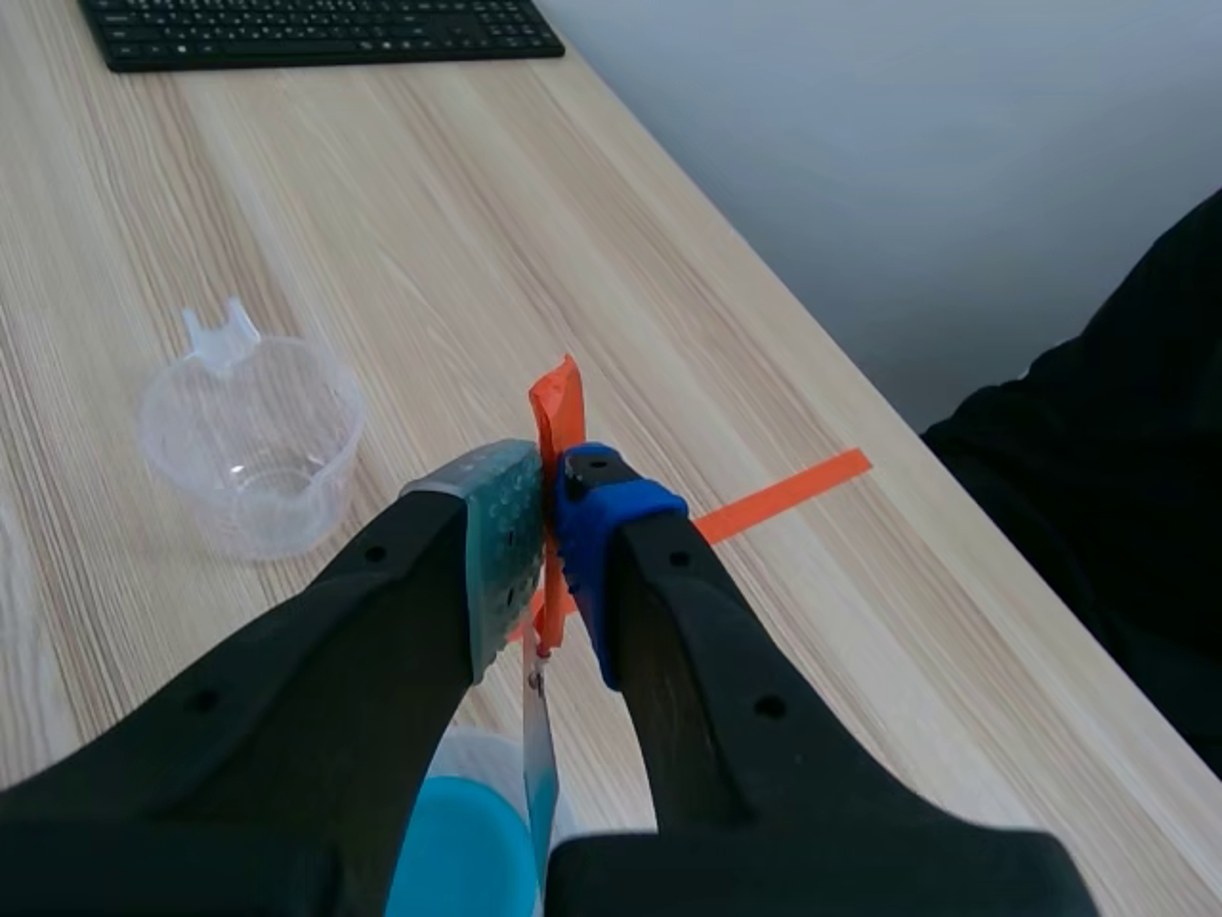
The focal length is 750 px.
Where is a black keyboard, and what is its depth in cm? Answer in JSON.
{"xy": [142, 33], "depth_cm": 57.5}
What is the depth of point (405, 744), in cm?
8.9
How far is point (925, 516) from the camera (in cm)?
54.7
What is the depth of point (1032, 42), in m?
0.77
